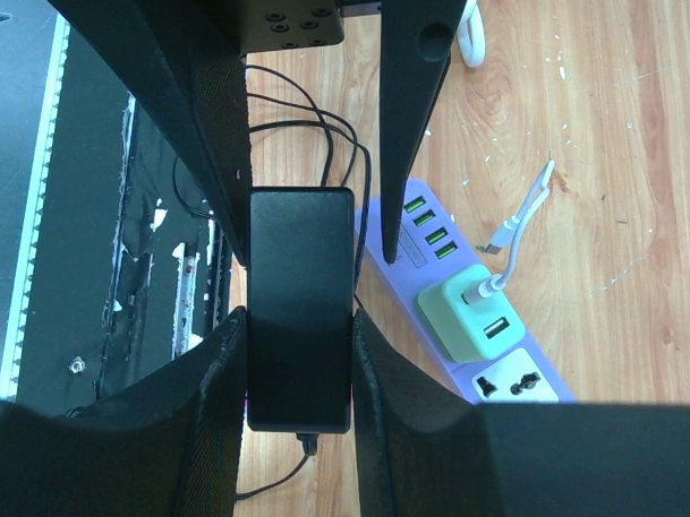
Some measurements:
From where the camera sits, does the purple power strip at [514, 379] lie nearer than the black adapter at [301, 243]? Yes or no?
Answer:
No.
the camera and pixel [662, 304] more than 10cm apart? Yes or no?
Answer:
Yes.
Now find how far pixel [662, 304] is from the purple power strip at [514, 379]. [centimeters]
Answer:
11.2cm.
Would you say pixel [306, 224] sits under 31cm away from the camera? Yes or no?
Answer:
Yes.
Quick one: depth of pixel [258, 312]? [centimeters]
Answer:
13.4cm.
Along the viewing direction, how far away is pixel [7, 335]? [centimeters]
Answer:
29.5cm.
